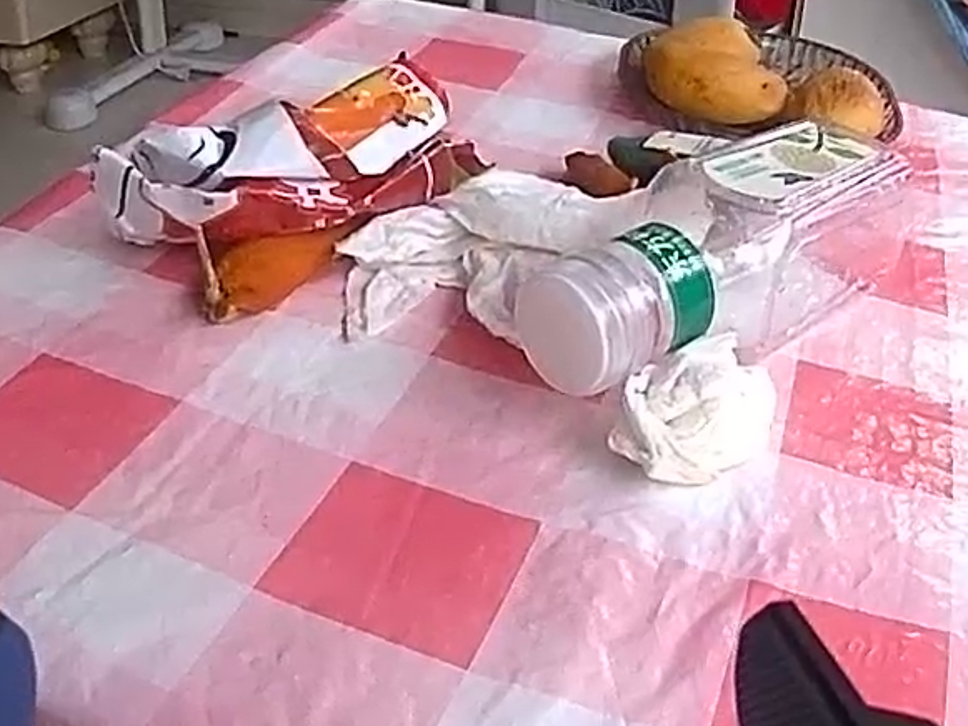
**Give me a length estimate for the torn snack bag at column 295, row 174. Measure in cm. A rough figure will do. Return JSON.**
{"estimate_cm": 13}

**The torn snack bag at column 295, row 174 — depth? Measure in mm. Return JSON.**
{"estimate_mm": 335}

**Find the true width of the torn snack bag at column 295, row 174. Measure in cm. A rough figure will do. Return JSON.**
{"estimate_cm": 4}

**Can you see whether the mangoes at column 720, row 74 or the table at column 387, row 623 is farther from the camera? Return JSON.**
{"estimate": "mangoes"}

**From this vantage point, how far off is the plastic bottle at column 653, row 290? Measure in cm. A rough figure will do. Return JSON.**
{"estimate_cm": 28}

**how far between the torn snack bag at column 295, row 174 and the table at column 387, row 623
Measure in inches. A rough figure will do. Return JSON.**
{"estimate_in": 6}

